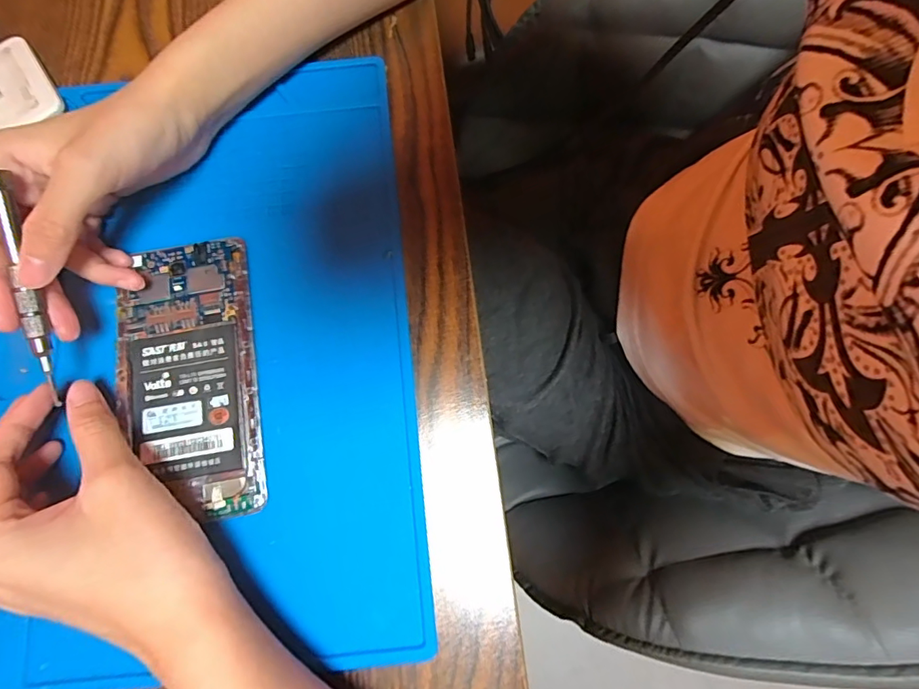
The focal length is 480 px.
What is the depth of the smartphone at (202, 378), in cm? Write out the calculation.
Opposite edges: (177, 247), (201, 517)
Physical size across the line of sight ≈ 14.0 cm
Apparent size = sqrt((201 - 177)^2 + (517 - 247)^2) = 271 px
Distance = focal length * physical size / apparent size = 480 * 14.0 / 271 = 24.8 cm
